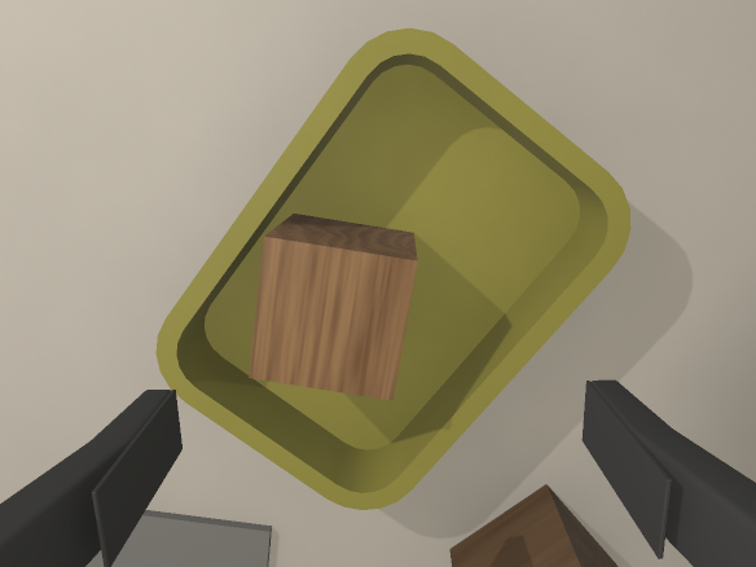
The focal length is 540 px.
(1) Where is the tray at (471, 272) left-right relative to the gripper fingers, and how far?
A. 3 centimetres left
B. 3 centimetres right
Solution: B.
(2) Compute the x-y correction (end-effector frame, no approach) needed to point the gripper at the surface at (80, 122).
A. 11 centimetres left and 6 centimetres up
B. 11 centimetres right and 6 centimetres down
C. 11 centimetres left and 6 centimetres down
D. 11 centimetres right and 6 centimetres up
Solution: A.
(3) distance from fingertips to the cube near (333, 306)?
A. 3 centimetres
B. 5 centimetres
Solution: B.
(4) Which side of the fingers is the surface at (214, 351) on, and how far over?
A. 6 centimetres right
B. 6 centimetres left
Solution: B.
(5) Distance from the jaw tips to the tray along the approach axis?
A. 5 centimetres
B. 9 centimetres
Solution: B.
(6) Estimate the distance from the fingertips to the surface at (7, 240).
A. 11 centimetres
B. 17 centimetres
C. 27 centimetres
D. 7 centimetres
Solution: B.
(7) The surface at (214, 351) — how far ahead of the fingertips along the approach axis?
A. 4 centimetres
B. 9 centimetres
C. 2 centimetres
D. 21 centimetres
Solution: B.
